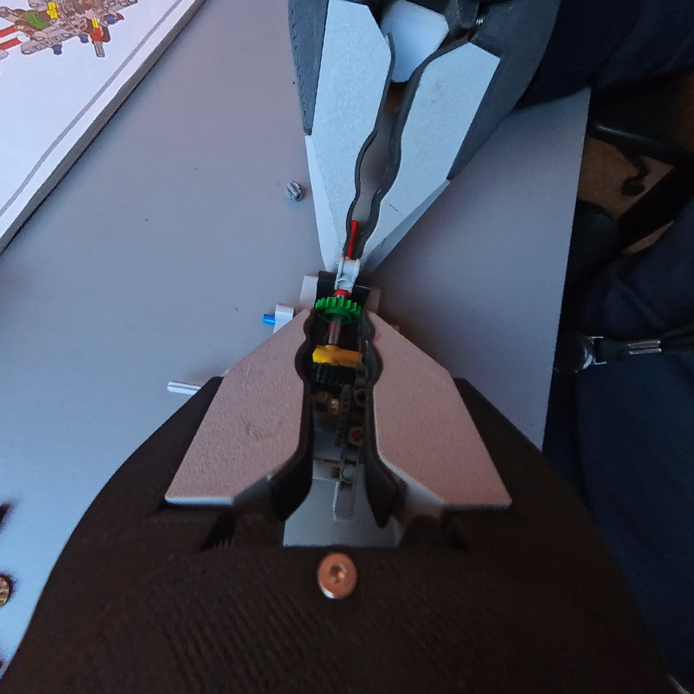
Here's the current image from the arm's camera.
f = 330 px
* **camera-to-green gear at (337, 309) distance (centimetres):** 14
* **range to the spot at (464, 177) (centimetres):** 21
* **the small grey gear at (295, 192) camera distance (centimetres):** 18
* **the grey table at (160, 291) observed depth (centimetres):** 16
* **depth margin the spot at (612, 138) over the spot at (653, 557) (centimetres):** 9
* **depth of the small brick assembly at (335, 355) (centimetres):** 14
